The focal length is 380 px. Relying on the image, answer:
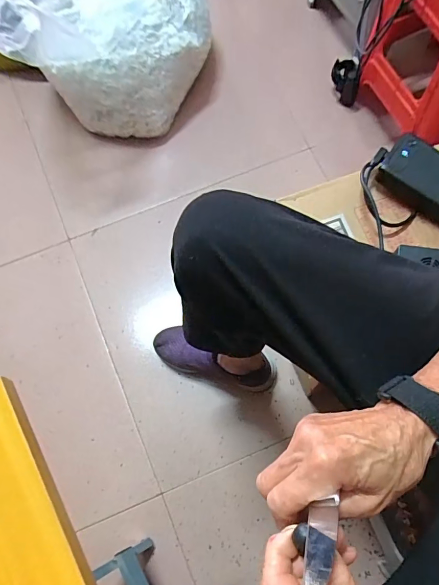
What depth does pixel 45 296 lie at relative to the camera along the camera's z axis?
0.866m

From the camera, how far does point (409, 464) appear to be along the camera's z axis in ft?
0.719

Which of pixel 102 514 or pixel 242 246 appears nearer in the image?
pixel 242 246

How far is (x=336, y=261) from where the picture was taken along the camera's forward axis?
326 millimetres

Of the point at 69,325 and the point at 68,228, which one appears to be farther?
the point at 68,228

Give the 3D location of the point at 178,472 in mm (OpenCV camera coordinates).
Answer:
(-81, 353, 685)

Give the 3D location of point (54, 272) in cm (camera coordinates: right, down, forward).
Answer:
(-35.0, -2.5, 88.8)

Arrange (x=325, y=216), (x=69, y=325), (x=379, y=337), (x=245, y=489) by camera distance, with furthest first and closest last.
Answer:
1. (x=69, y=325)
2. (x=245, y=489)
3. (x=325, y=216)
4. (x=379, y=337)

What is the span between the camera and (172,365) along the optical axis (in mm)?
767

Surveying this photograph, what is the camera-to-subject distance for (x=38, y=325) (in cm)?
84.3

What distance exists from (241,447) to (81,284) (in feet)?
1.602

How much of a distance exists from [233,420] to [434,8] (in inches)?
30.31

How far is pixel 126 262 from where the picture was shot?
88.3 cm

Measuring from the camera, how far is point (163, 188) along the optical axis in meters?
0.953

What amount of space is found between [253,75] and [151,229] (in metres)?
0.452

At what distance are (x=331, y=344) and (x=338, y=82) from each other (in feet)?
2.688

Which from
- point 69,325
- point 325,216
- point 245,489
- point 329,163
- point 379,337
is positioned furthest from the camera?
point 329,163

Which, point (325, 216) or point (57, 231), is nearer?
point (325, 216)

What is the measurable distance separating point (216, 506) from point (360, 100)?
0.924 metres

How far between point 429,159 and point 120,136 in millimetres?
713

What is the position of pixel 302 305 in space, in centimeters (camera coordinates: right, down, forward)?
(7.2, 1.6, 32.6)

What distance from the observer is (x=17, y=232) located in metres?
0.973

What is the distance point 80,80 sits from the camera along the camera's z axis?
92.6 cm
